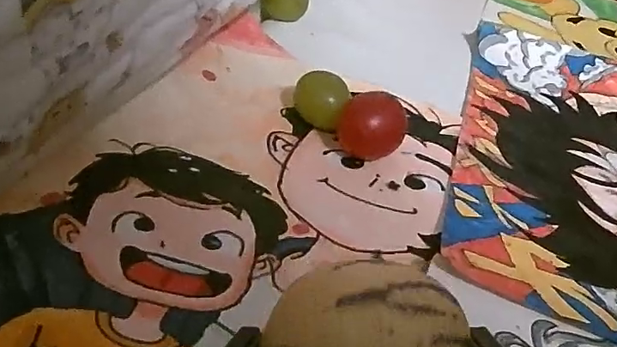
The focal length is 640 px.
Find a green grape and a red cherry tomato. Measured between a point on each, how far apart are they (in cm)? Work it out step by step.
Green grape: at (320, 98), depth: about 27.2 cm
Red cherry tomato: at (372, 125), depth: about 26.1 cm
Gap across the image: about 2.6 cm
Depth gap = 27.2 - 26.1 = 1.1 cm
Total distance = sqrt(gap across the image^2 + depth gap^2) = sqrt(2.6^2 + 1.1^2) = 2.8 cm
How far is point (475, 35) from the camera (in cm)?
44.2
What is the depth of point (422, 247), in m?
0.23
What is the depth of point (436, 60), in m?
0.38
